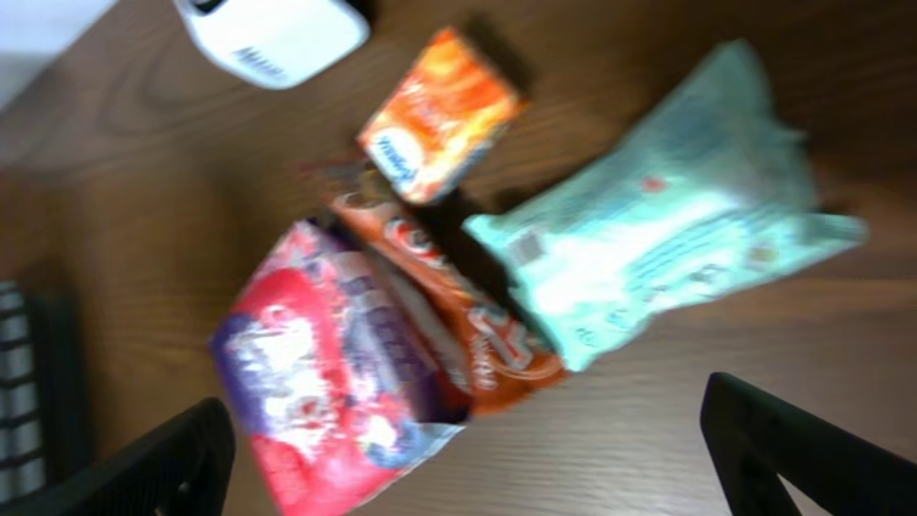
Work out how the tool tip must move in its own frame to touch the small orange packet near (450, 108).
left 0.3 cm, up 4.4 cm, forward 15.5 cm
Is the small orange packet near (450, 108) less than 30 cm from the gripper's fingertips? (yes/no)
yes
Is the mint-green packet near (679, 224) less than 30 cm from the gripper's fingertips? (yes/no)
yes
